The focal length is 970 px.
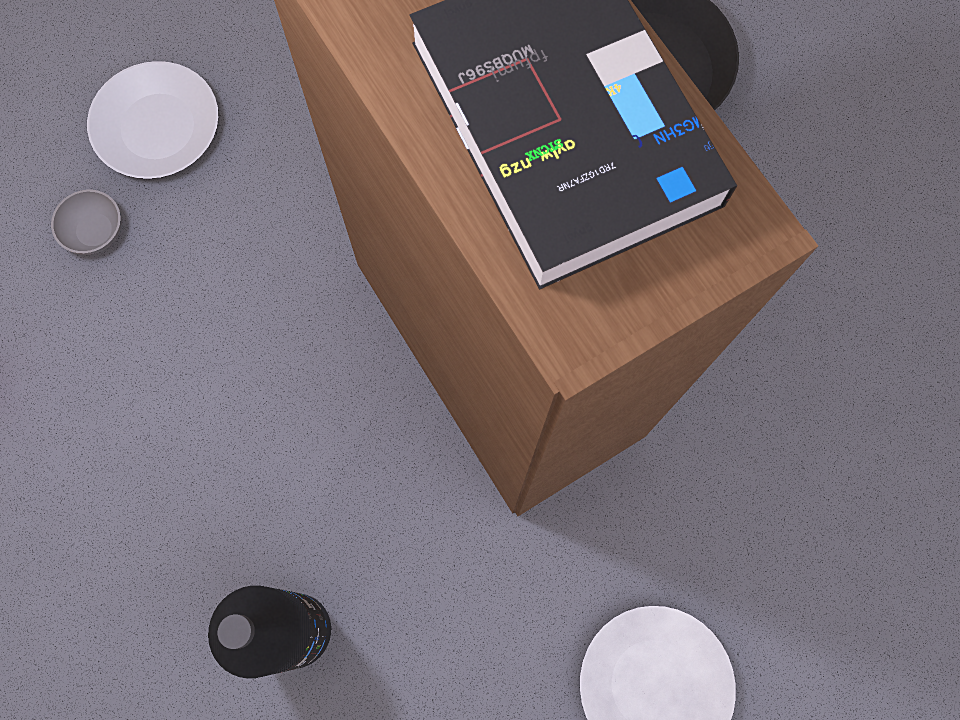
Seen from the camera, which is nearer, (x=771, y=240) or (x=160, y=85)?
(x=771, y=240)

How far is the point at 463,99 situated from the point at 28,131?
0.975 metres

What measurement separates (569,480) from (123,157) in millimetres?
747

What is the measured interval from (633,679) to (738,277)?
2.287 ft

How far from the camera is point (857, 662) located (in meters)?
1.171

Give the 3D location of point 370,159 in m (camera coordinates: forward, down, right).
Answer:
(0.744, -0.153, -0.084)

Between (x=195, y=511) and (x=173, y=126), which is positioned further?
(x=173, y=126)

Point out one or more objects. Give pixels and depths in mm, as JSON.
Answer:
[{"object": "plate", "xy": [152, 119], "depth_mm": 1352}, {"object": "bottle", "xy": [267, 631], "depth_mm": 913}]

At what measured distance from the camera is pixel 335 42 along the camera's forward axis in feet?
2.159

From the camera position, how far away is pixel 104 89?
1343mm

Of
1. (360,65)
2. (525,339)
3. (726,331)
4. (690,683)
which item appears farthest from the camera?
(690,683)

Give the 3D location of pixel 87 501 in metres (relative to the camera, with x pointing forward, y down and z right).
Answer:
(1.215, 0.177, -0.491)

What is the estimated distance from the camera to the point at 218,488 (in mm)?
1221

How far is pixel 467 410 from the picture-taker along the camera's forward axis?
3.465 ft

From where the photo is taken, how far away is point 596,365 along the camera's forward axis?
0.599 meters

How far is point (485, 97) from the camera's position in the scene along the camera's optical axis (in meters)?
0.612

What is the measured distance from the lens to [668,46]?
4.558 feet

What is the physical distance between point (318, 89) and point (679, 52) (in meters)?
0.759
